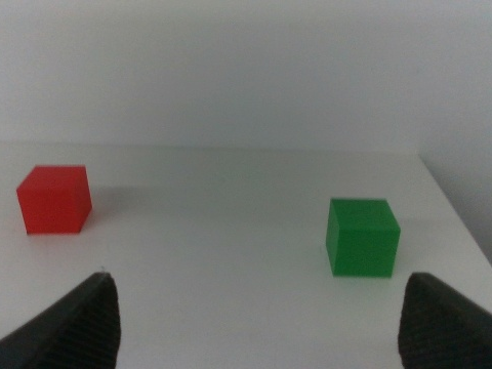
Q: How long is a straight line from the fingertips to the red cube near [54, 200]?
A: ~35.8 centimetres
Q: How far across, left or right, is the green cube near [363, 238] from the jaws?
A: 9.7 centimetres right
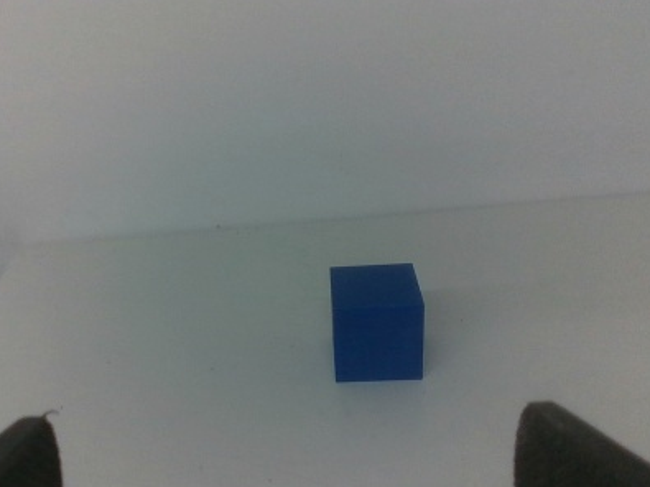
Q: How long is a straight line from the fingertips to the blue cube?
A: ~29.2 centimetres
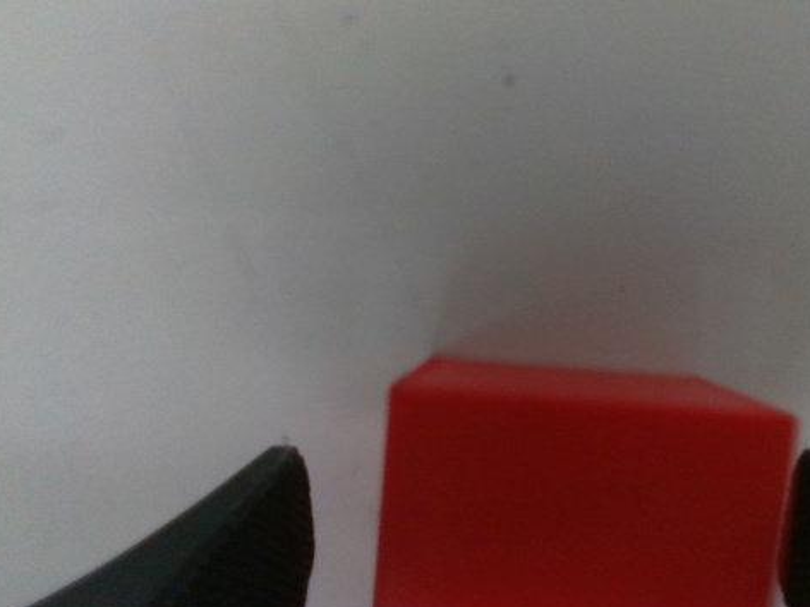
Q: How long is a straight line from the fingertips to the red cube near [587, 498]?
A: ~1.7 centimetres
